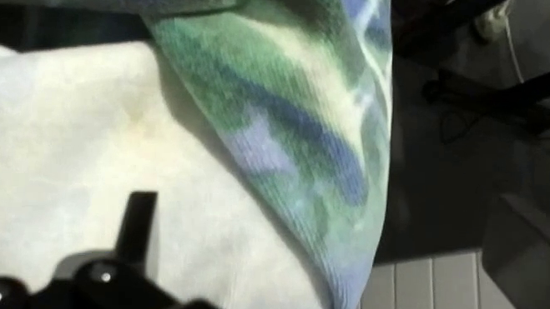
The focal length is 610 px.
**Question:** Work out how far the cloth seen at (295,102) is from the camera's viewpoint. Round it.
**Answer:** Somewhere near 20 cm.

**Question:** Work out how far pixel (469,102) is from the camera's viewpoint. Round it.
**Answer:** Somewhere near 190 cm.

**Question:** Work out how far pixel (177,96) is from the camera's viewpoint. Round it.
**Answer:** Somewhere near 21 cm.

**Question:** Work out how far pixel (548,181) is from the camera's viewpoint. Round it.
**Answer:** Somewhere near 212 cm.

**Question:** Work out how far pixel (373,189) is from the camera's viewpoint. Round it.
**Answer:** Somewhere near 24 cm.

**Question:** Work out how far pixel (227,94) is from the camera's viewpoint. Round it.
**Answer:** Somewhere near 20 cm.

